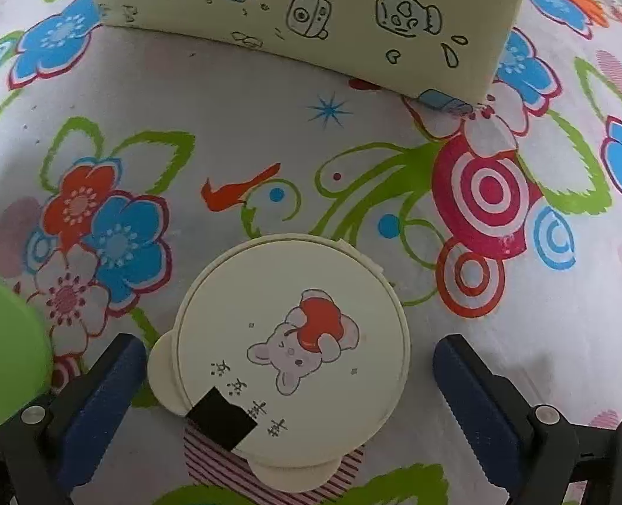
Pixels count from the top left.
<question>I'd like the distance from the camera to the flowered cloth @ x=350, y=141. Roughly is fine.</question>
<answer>0.14 m.</answer>
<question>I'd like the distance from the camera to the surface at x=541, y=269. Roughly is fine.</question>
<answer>0.13 m.</answer>
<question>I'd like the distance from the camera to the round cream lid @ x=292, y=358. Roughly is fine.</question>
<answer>0.11 m.</answer>
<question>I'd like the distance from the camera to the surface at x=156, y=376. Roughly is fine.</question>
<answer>0.10 m.</answer>
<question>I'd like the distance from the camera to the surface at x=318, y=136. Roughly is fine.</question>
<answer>0.14 m.</answer>
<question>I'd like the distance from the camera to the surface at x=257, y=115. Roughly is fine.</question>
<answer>0.14 m.</answer>
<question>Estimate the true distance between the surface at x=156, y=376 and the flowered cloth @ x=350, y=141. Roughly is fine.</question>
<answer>0.11 m.</answer>
